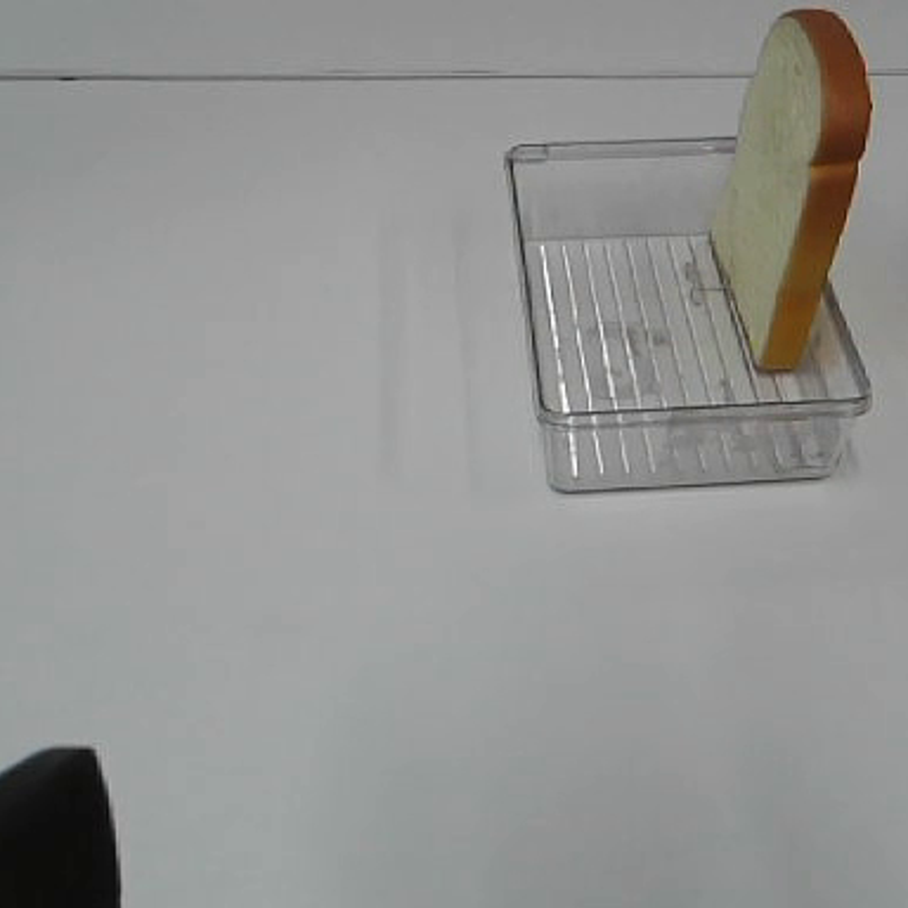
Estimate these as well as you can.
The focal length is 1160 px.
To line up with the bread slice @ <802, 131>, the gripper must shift right.
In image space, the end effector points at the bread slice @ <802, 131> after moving up.
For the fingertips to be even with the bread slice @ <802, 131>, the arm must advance 38.6 cm.
